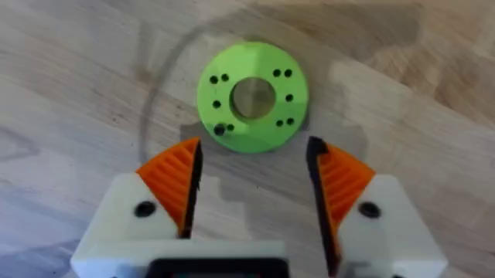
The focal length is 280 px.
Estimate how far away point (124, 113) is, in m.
0.241
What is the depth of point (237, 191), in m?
0.265
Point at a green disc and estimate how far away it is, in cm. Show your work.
Location: (251, 131)
Endpoints: (197, 97), (308, 97)
Size in the image = 308 - 197 = 111 px
Actual size ≈ 8.6 cm
Distance from the camera = focal length · actual size / size in the image = 280 · 8.6 / 111 = 21.7 cm
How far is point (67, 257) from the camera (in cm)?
28.3
